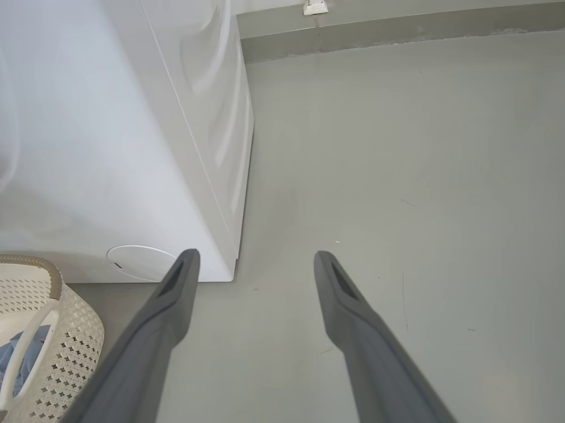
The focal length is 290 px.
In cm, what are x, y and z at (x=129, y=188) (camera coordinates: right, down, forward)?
(-14.0, -2.1, 25.0)

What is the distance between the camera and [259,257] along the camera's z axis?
450mm

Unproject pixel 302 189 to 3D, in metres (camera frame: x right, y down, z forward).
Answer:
(0.036, -0.039, 0.525)

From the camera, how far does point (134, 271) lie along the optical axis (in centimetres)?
38.2

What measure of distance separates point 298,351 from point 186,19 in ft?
1.270

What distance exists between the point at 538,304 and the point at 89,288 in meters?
0.631

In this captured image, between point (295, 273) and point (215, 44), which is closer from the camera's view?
point (215, 44)

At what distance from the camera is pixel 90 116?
190mm

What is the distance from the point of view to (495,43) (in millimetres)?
755

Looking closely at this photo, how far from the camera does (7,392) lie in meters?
0.220

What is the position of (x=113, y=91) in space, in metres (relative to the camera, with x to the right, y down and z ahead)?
(-0.112, -0.080, 0.177)

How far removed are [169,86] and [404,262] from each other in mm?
374

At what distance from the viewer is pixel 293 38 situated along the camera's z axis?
0.779m

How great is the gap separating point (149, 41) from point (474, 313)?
449 mm

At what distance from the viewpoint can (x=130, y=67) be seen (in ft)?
0.558

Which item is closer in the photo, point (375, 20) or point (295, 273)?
point (295, 273)

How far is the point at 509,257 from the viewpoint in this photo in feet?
1.363

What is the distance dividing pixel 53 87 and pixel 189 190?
0.420 feet

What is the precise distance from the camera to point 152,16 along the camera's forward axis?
7.63 inches

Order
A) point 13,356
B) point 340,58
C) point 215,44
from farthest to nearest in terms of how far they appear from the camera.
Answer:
1. point 340,58
2. point 215,44
3. point 13,356

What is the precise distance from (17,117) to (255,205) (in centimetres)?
36.2

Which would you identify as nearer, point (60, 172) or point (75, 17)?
point (75, 17)

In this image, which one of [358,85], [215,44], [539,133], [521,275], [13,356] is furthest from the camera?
[358,85]
